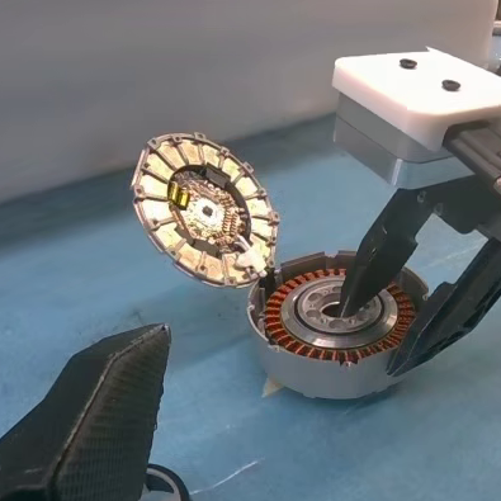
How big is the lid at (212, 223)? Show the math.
Physical span ≈ 8.8 cm
Endpoints: (161, 135), (248, 283)
Apparent span = √((248 - 161)² + (283 - 135)²) = 172 px
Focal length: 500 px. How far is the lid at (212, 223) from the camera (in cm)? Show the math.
Depth = focal length × physical span / apparent span = 500 × 8.8 / 172 = 25.6 cm
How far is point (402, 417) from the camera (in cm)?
23.4
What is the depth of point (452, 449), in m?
0.217
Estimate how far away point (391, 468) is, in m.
0.212
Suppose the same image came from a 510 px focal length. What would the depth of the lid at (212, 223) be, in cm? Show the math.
Depth = focal length × physical span / apparent span = 510 × 8.8 / 172 = 26.1 cm
